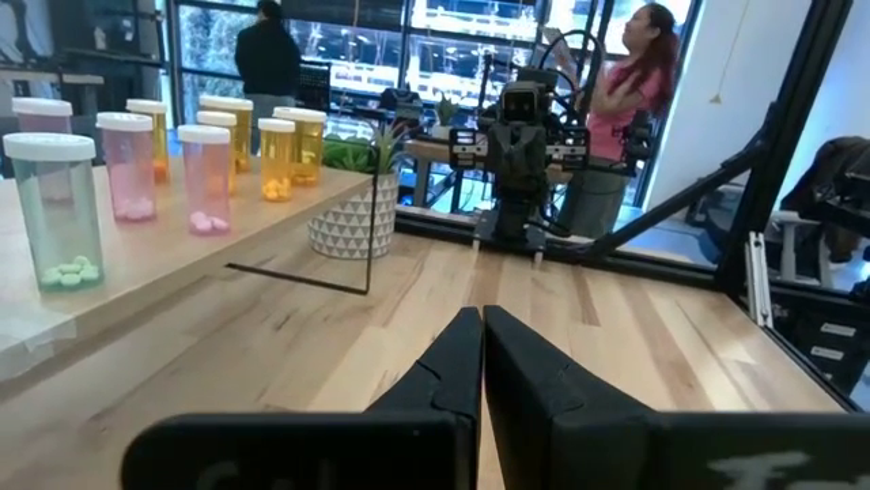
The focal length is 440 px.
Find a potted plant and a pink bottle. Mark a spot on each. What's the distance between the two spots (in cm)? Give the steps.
Potted plant: pixel (360, 155), depth ≈ 62.3 cm
Pink bottle: pixel (204, 138), depth ≈ 23.8 cm
Difference across the image ≈ 7.3 cm
Depth difference = 62.3 - 23.8 = 38.5 cm
Straight-line distance = √(difference across the image² + depth difference²) = √(7.3² + 38.5²) = 39.2 cm
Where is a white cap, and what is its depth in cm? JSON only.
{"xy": [31, 106], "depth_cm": 25.7}
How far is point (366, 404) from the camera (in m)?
0.36
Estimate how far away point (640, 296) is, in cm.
66.0
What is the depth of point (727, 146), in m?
3.75
